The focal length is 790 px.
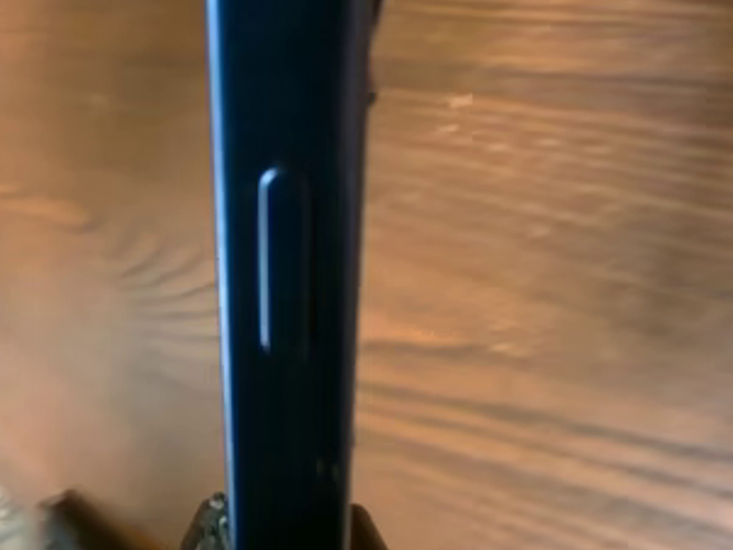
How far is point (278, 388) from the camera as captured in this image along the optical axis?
0.188 ft

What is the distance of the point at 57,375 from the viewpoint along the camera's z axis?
498mm

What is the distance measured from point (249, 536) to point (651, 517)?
202mm

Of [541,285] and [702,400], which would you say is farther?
[541,285]

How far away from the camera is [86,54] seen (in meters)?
0.404

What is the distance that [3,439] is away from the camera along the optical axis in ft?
1.917

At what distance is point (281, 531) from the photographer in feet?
0.204

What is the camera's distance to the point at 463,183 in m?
0.258

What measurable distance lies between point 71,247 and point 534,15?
0.320 metres

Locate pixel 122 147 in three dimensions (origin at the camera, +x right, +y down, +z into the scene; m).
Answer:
(-0.125, -0.065, 0.395)

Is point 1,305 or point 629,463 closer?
point 629,463

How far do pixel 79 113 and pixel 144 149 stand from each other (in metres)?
0.066

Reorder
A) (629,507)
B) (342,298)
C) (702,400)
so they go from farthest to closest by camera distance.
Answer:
1. (629,507)
2. (702,400)
3. (342,298)

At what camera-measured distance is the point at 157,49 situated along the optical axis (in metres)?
0.360

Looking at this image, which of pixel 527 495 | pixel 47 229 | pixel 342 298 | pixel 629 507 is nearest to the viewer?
pixel 342 298

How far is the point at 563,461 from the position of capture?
0.253m

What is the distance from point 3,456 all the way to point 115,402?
0.206 metres

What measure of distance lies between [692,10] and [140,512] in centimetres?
38.8

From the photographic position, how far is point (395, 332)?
0.290 m

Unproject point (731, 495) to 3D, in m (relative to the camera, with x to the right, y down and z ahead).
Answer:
(0.097, 0.059, 0.219)

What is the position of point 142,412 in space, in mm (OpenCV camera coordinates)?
(-124, 76, 430)

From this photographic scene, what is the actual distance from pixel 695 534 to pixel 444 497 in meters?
0.089

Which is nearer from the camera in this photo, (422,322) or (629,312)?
(629,312)
